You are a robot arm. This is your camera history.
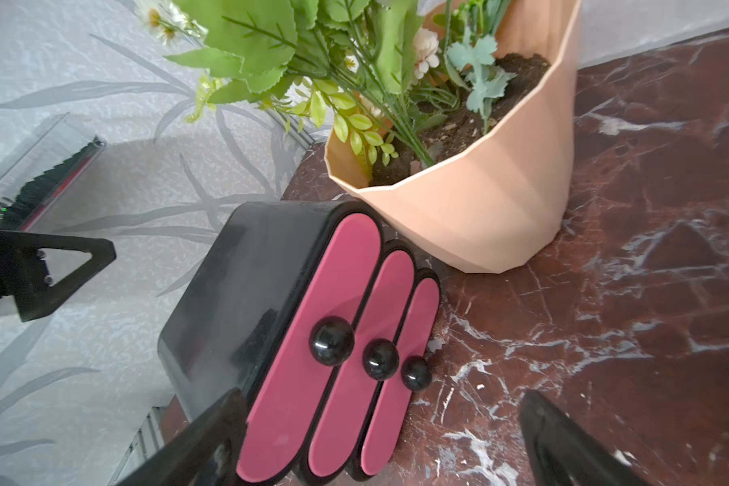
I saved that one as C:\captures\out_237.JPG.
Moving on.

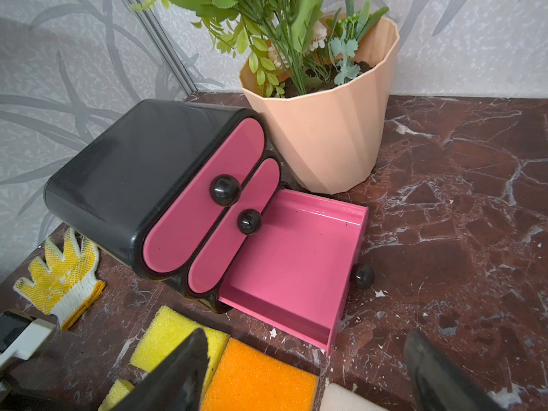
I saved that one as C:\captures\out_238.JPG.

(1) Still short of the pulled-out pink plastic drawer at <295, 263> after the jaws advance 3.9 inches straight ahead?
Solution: yes
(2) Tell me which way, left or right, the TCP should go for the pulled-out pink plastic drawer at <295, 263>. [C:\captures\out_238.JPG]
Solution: left
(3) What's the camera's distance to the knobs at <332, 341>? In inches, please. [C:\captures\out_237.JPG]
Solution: 7.1
